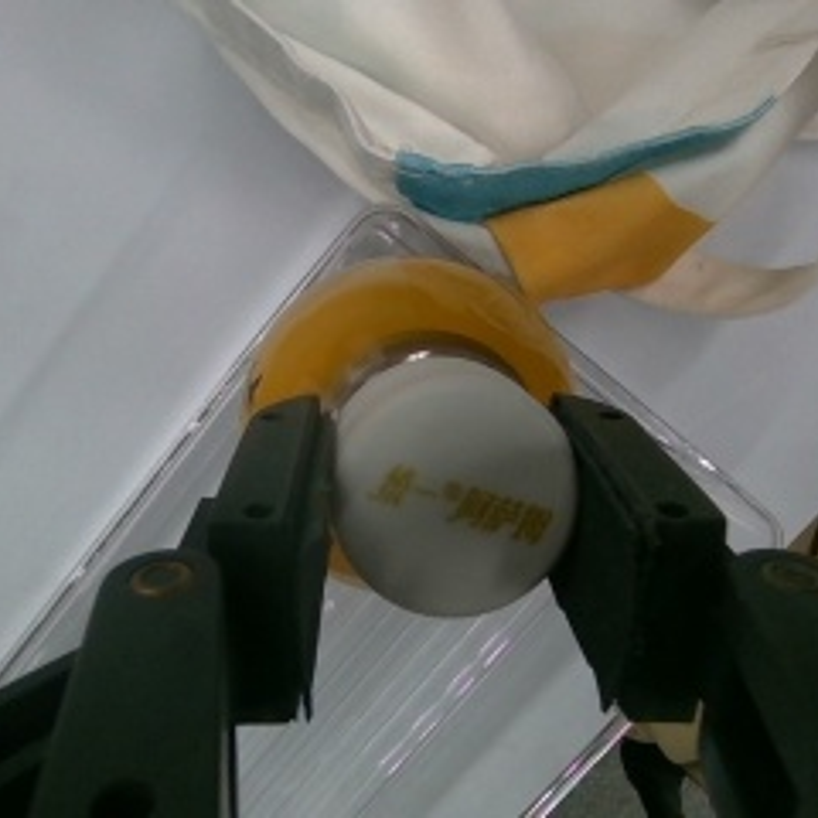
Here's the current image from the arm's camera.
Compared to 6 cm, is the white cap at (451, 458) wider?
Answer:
Nope
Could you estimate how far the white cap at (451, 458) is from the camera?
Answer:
It's roughly 87 mm from the lens.
